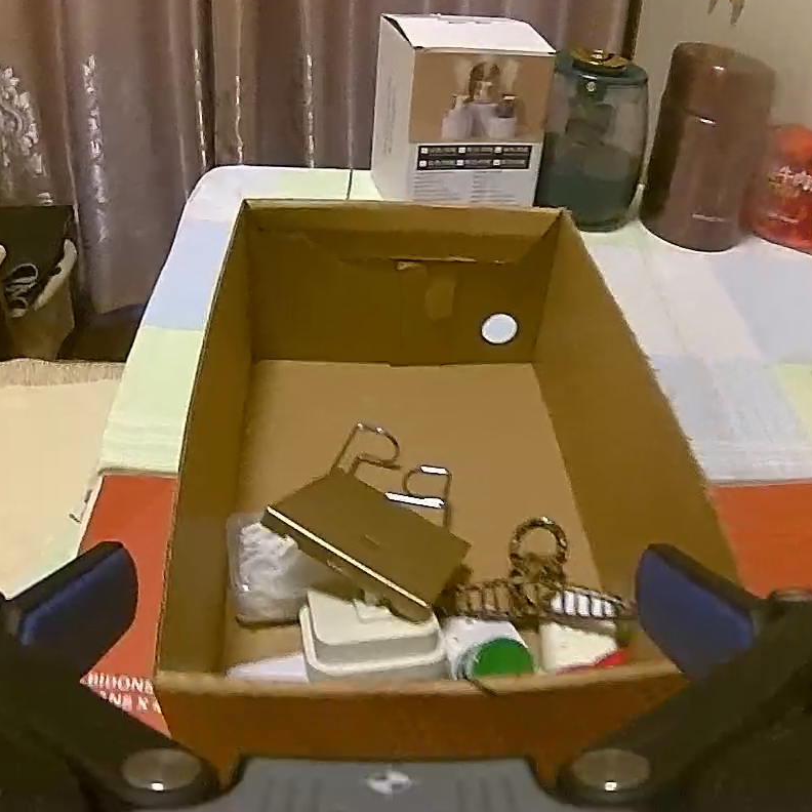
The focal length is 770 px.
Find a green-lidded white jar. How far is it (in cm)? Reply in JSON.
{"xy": [490, 648], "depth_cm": 32.4}
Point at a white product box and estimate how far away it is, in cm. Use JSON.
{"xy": [459, 123], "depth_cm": 64.8}
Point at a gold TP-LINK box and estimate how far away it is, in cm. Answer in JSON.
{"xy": [373, 541], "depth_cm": 35.2}
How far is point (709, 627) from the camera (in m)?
0.102
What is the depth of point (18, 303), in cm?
140.9
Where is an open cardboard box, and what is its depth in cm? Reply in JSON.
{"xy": [597, 329], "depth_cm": 42.7}
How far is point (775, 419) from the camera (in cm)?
52.9
